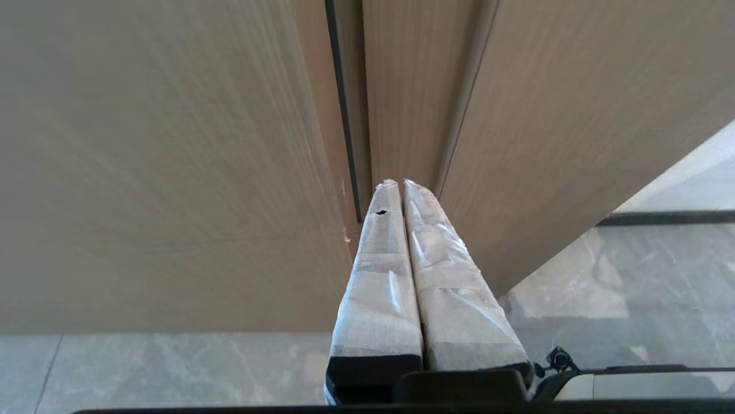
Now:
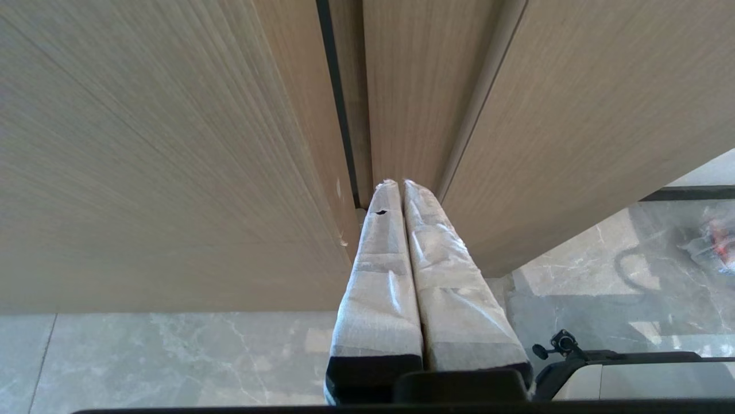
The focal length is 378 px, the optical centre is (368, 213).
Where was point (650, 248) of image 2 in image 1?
[642, 271]
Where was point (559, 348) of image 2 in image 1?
[554, 365]
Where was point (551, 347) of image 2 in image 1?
[547, 364]
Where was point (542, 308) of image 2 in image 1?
[539, 329]
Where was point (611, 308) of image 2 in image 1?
[606, 329]
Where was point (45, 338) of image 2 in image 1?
[49, 359]
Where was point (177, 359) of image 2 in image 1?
[179, 380]
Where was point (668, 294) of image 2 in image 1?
[662, 316]
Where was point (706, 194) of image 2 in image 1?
[691, 220]
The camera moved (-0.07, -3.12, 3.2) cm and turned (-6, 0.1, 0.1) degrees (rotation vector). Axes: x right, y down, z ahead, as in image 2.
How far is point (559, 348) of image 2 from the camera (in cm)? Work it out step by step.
Same point in image 1: (554, 365)
Lens distortion: small
Corrected for the turn = (554, 365) rotated by (6, -0.1, -0.1) degrees = (547, 320)
Parallax in y = 320 − 348 = -28 px
Pixels from centre = 320 − 213 = 107 px
Depth = (focal length × move down − pixels from centre × move ahead) / parallax = (378 × (-3.12) − 107 × 3.2) / (-28) = (-1179.36 − 342.4) / (-28) = -1521.76 / (-28) = 54.3 cm
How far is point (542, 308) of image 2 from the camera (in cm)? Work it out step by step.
Same point in image 1: (539, 329)
Lens distortion: small
Corrected for the turn = (539, 329) rotated by (6, -0.1, -0.1) degrees = (534, 287)
Parallax in y = 287 − 308 = -21 px
Pixels from centre = 287 − 213 = 74 px
Depth = (focal length × move down − pixels from centre × move ahead) / parallax = (378 × (-3.12) − 74 × 3.2) / (-21) = (-1179.36 − 236.8) / (-21) = -1416.16 / (-21) = 67.4 cm
